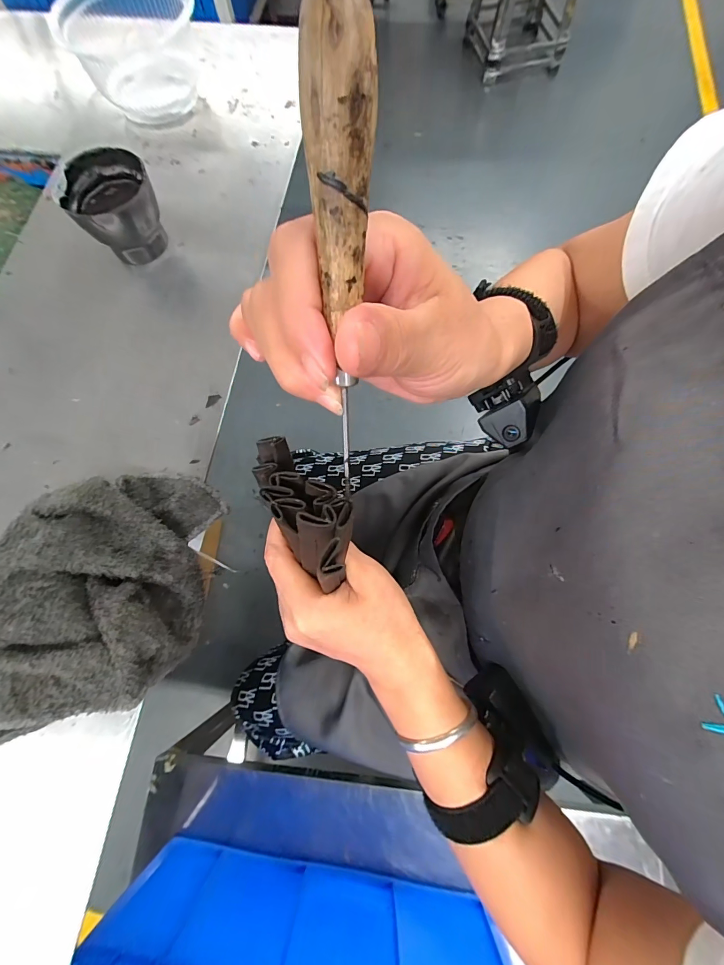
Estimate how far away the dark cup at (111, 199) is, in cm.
28.3
